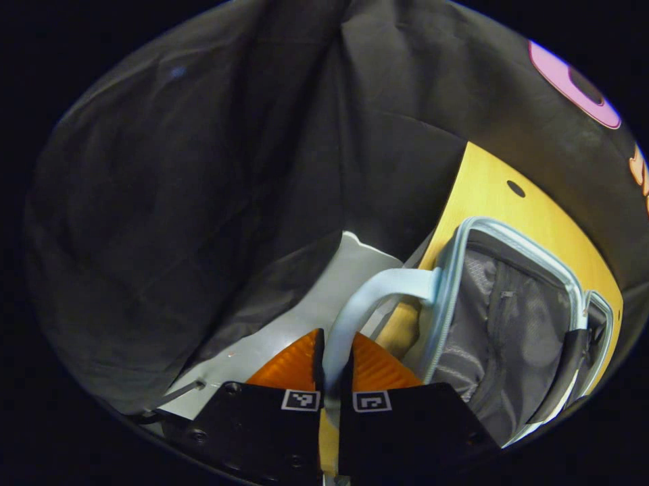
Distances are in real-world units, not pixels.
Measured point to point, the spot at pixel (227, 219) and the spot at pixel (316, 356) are 37.5 cm apart.
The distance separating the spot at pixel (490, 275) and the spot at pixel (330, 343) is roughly 17.5 cm.
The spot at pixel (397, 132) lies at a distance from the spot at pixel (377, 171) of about 16.6 cm.
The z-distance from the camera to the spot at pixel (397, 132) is 49.8 cm.
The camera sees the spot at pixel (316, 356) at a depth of 9.6 cm.
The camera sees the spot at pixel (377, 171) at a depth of 63.7 cm.
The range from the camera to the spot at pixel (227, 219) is 39.7 cm.
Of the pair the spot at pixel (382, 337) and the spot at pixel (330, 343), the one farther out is the spot at pixel (382, 337).
